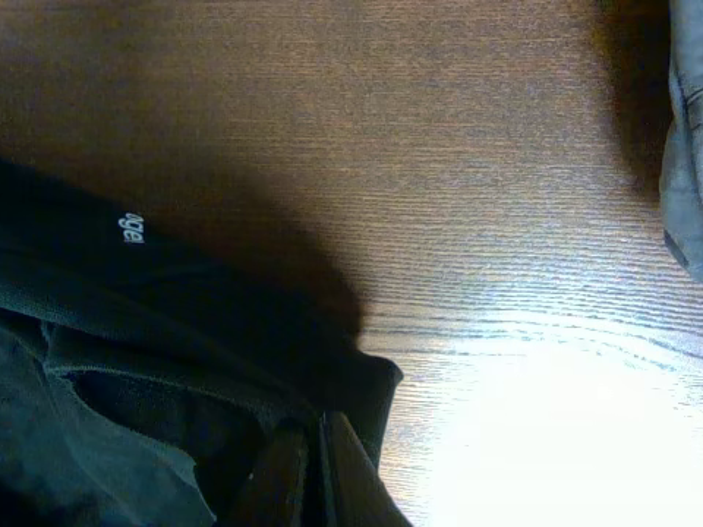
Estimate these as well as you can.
From the camera's point of view, which is nearer: the surface at (38, 470) or the surface at (113, 265)? Return JSON. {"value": "surface at (113, 265)"}
From the camera's point of view, which is nearer: the surface at (555, 453) or the surface at (557, 54)? Return JSON. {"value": "surface at (557, 54)"}
From the camera's point of view, which is nearer: the surface at (35, 469) or the surface at (202, 110)? Return JSON. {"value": "surface at (202, 110)"}
From the camera, how far is the surface at (406, 338)? [centimeters] Return JSON. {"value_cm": 24.9}
How much is the distance from the surface at (555, 453) to the surface at (406, 338)? [centimeters] Return JSON. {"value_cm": 10.1}
Quick check: how far is the surface at (113, 265) from the surface at (557, 54)? [centimeters] Return JSON. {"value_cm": 22.2}
